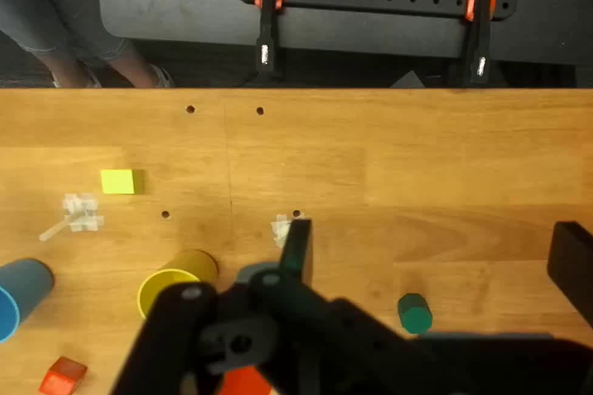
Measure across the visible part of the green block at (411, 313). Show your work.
True size ≈ 3.8 cm
Edges: (399, 318), (429, 308)
Size in the image = √((429 − 399)² + (318 − 308)²) = 32 px
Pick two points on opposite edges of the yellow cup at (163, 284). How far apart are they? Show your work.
True size ≈ 9.4 cm
Edges: (136, 297), (214, 260)
Size in the image = √((214 − 136)² + (297 − 260)²) = 86 px
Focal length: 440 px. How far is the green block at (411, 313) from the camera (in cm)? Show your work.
Depth = focal length × true size / size in the image = 440 × 3.8 / 32 = 52.2 cm
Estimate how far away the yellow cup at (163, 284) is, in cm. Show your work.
Depth = focal length × true size / size in the image = 440 × 9.4 / 86 = 48.1 cm
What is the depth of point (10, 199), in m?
0.531
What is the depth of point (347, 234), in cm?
56.0
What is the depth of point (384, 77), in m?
1.220
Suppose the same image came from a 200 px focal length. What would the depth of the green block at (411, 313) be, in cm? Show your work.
Depth = focal length × true size / size in the image = 200 × 3.8 / 32 = 23.8 cm
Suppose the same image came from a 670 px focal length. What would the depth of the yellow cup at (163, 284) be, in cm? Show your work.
Depth = focal length × true size / size in the image = 670 × 9.4 / 86 = 73.2 cm
